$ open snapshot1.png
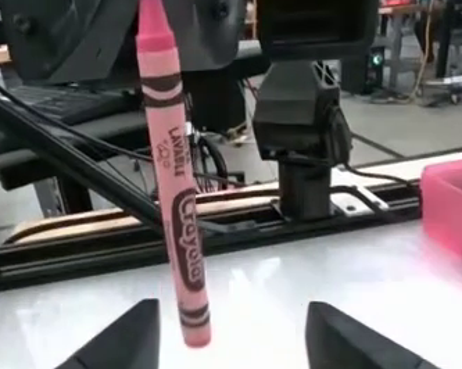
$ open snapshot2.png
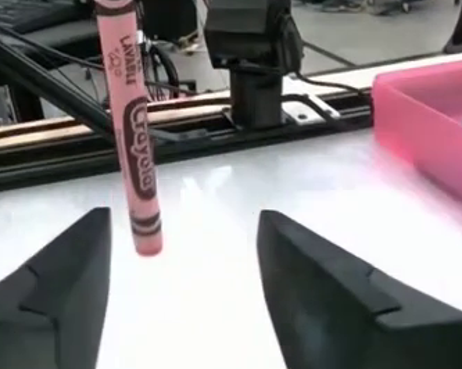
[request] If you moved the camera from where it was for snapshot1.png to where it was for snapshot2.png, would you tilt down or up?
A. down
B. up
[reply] A.
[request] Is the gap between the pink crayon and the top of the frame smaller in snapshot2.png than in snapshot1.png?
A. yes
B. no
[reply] A.
